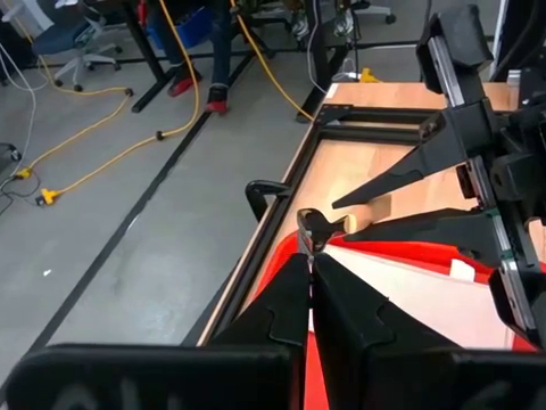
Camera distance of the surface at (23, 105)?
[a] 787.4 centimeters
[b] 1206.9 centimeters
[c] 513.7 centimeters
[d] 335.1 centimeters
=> d
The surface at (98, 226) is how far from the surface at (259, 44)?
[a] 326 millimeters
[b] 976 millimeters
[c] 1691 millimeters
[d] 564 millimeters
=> c
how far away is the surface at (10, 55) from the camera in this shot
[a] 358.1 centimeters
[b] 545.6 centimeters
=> a
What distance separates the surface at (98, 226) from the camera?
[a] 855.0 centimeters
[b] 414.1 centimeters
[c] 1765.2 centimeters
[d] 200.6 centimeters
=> d
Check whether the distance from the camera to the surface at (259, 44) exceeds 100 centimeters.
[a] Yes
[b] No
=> a
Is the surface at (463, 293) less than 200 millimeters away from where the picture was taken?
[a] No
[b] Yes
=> a
